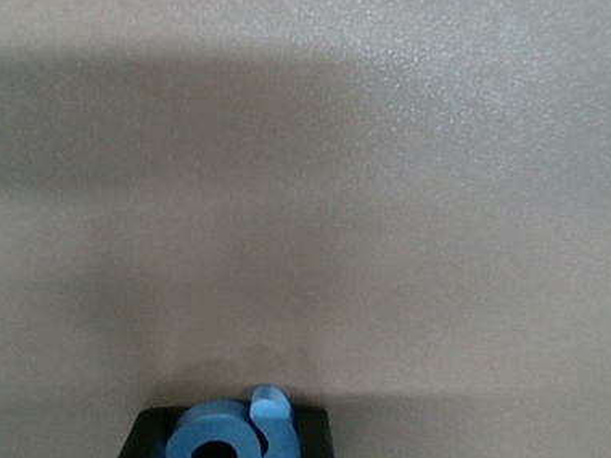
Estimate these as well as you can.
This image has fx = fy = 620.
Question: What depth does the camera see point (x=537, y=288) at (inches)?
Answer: 6.0 inches

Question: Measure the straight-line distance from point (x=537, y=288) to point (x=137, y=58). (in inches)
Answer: 4.2 inches

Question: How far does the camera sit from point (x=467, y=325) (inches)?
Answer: 6.0 inches

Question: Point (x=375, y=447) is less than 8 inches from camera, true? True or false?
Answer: True

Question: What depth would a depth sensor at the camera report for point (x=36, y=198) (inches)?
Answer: 5.5 inches

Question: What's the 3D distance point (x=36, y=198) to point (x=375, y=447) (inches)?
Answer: 4.0 inches

